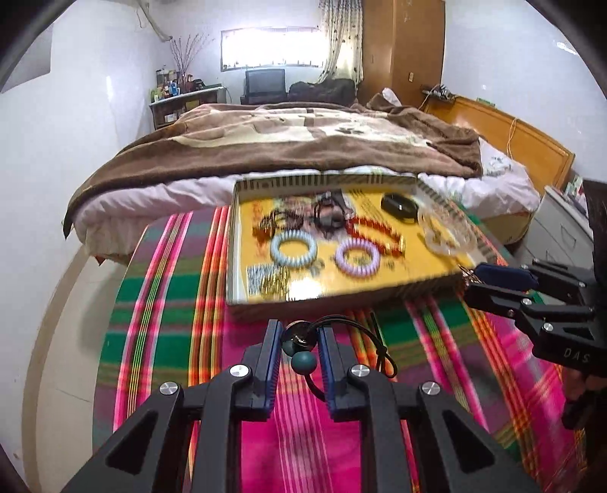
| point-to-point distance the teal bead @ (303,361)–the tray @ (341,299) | 9.7 cm. |
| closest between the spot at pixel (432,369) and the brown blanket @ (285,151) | The spot at pixel (432,369). |
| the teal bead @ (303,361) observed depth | 10.8 cm. |
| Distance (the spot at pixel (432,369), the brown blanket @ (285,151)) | 67.2 cm. |
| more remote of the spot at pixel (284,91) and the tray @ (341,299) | The spot at pixel (284,91). |
